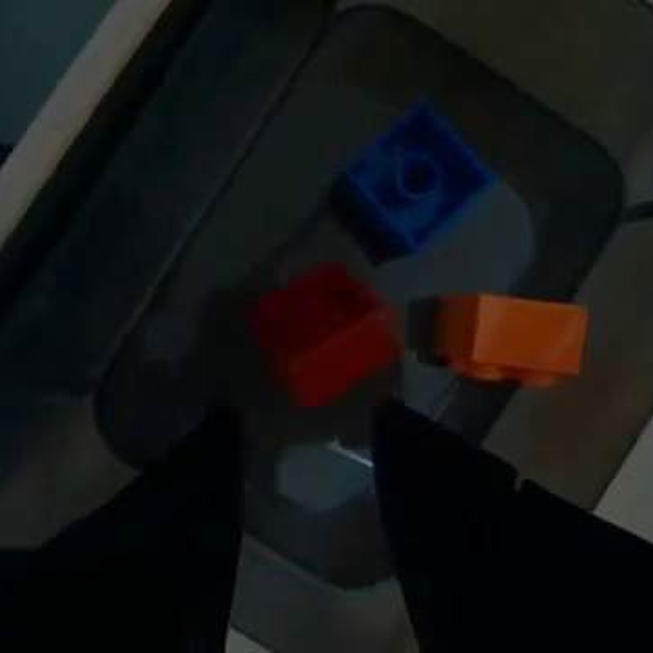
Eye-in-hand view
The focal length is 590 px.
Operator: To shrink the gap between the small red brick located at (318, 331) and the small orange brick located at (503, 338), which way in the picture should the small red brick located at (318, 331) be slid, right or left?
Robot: right
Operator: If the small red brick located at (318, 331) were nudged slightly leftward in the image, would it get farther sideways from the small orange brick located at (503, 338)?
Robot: yes
